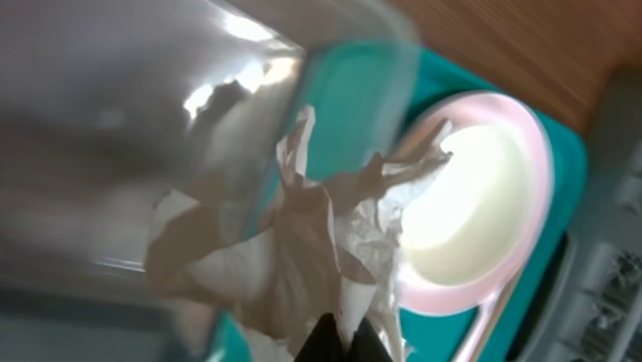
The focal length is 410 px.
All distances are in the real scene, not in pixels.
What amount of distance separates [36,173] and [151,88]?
0.236 ft

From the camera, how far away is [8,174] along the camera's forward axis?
0.700 feet

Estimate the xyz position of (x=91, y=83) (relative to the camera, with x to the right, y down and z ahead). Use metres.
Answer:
(-0.117, -0.050, 0.217)

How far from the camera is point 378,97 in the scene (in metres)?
0.285

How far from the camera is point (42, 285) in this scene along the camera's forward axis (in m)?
0.233

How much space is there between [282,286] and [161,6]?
17.7cm

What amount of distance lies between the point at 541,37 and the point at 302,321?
0.338 metres

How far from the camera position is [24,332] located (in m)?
0.235

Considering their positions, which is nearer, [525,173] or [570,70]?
[525,173]

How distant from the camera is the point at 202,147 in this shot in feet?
0.813

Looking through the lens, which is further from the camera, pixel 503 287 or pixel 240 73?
pixel 503 287

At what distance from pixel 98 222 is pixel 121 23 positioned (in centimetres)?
10.8

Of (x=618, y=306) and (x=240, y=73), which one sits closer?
(x=240, y=73)

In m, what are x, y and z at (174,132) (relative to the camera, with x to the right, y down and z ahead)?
(-0.083, -0.027, 0.239)

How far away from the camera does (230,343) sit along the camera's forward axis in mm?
286

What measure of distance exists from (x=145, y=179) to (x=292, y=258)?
0.160 m

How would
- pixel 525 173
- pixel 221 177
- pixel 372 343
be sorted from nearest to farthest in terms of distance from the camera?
pixel 372 343 < pixel 221 177 < pixel 525 173

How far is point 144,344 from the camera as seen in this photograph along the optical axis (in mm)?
265

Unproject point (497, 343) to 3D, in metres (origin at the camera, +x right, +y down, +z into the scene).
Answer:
(0.182, 0.167, 0.410)

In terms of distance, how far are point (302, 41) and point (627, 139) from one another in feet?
1.030

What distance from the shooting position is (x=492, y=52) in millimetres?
319

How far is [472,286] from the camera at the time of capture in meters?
0.357

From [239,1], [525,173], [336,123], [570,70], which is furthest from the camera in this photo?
[570,70]
